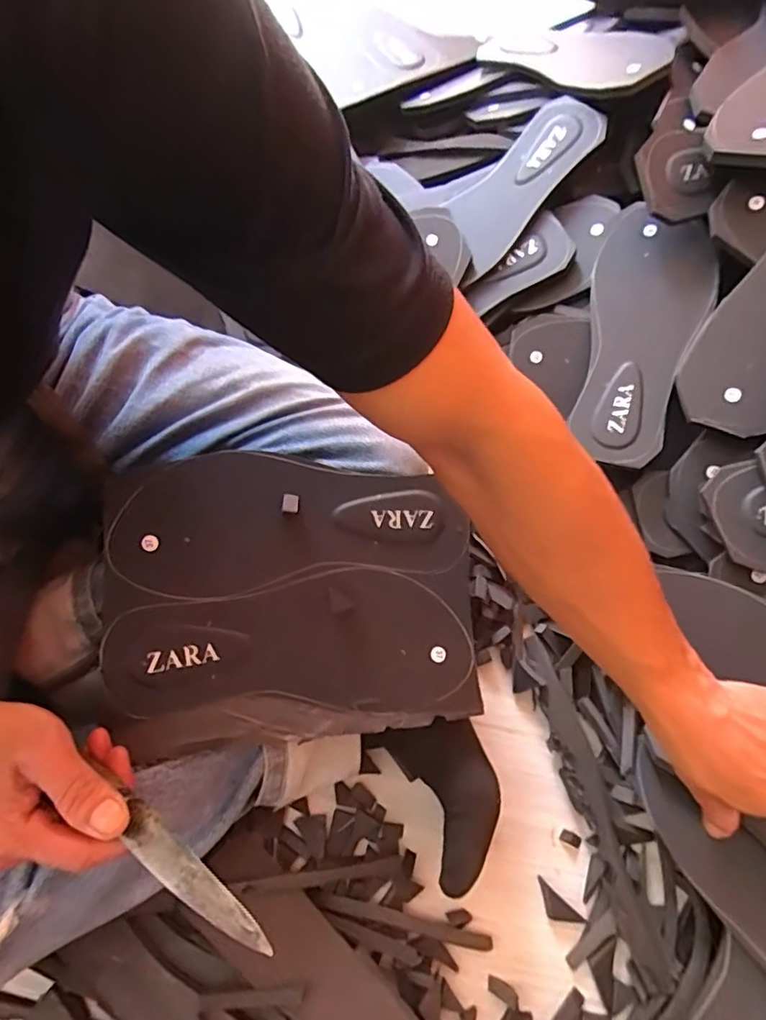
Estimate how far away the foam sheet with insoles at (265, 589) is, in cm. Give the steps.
Edges: (100, 606), (471, 606)
True size ≈ 26.0 cm
Size in pixels = 471 − 100 = 371 px
Focal length ≈ 550 px
Distance = focal length × true size ÷ size in pixels = 550 × 26.0 ÷ 371 = 38.5 cm
